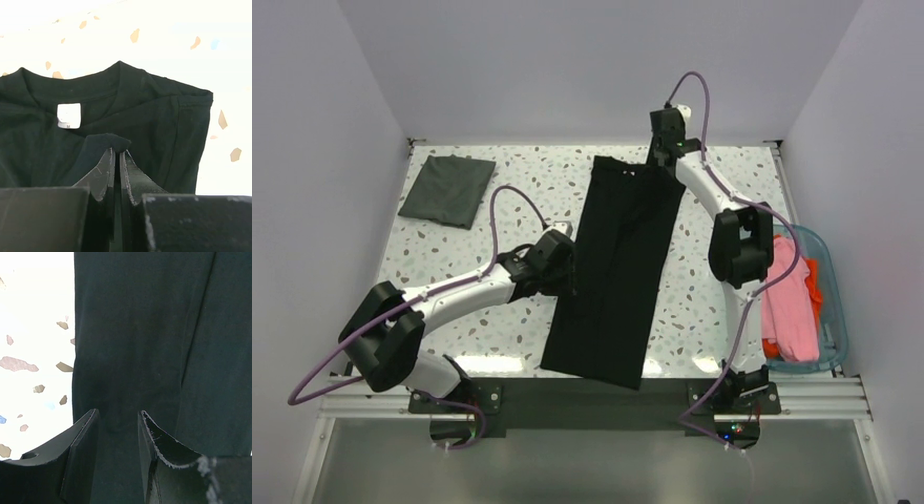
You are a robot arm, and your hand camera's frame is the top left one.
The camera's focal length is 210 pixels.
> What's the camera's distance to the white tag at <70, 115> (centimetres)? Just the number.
25.0
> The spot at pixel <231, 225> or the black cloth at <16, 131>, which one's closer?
spot at pixel <231, 225>
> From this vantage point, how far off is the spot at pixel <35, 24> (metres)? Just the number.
0.262
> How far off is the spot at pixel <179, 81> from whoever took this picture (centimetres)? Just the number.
25.1
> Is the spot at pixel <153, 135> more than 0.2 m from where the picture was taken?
yes
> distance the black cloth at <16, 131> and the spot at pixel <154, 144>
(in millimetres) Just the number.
165
